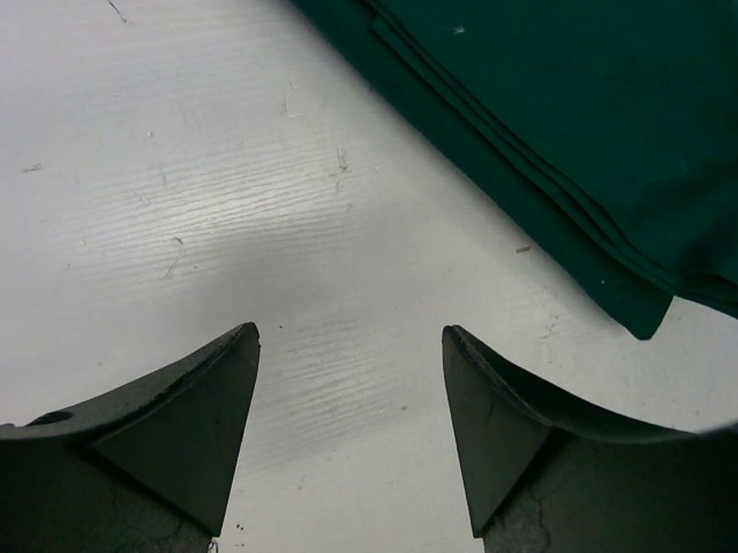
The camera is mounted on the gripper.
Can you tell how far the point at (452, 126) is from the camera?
about 25.0 centimeters
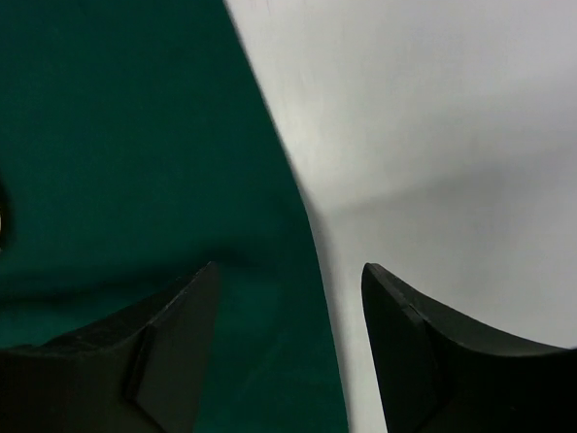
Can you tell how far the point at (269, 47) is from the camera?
about 22.3 centimeters
